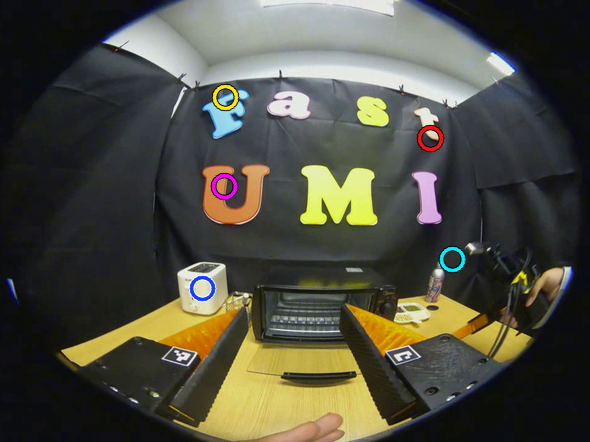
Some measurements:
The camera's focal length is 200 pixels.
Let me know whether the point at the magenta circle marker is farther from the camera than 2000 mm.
No.
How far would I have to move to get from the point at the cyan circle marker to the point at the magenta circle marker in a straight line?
I'd say 1133 mm.
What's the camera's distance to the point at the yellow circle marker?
Roughly 812 mm.
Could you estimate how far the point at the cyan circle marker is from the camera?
It's about 715 mm away.
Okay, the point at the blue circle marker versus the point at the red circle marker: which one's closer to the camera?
Pretty sure it's the point at the blue circle marker.
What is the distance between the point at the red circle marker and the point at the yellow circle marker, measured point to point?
1141 mm or so.
